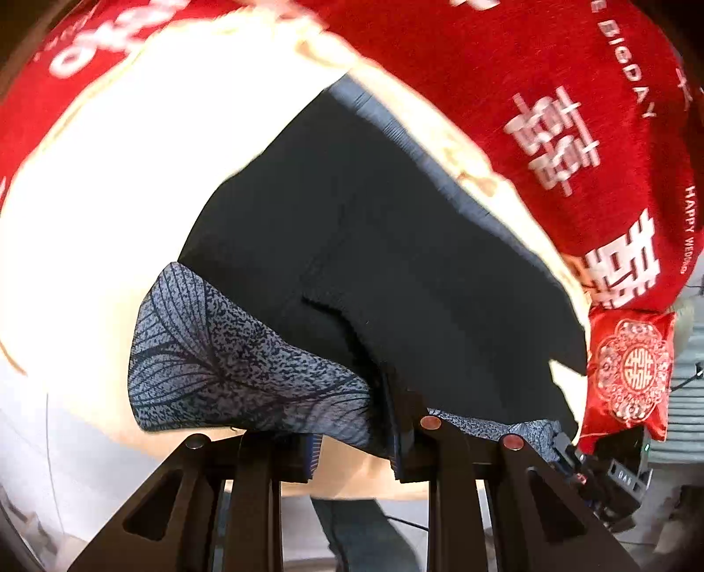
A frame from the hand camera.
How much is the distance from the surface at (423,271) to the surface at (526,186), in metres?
0.323
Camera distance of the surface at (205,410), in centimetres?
7.2
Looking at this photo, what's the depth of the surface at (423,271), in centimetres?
24.9
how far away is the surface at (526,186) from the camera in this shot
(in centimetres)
38.0
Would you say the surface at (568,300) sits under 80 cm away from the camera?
yes
